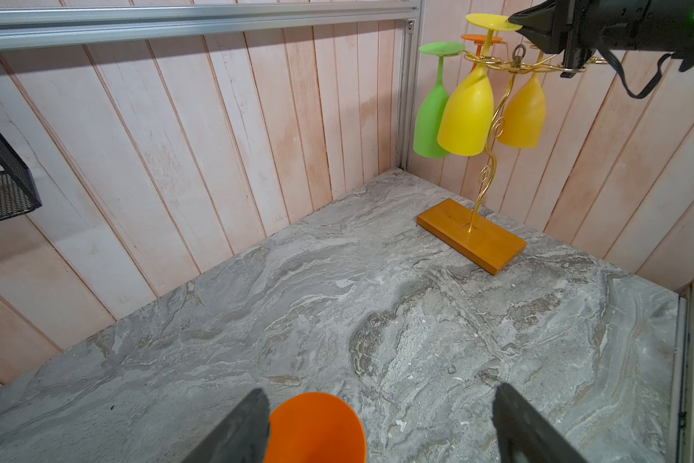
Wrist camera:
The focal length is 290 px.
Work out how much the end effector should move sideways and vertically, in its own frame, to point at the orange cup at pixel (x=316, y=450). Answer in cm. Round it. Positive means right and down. -5, 18
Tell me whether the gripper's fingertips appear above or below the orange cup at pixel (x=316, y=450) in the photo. above
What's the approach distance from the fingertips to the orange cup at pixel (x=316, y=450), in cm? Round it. 9
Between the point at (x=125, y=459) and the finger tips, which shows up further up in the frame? the finger tips
